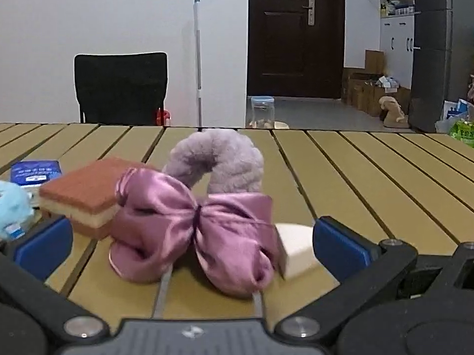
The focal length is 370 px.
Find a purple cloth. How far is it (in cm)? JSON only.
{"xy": [161, 218], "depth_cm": 21.4}
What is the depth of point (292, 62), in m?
3.920
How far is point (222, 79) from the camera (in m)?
1.776
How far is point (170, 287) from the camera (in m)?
0.218
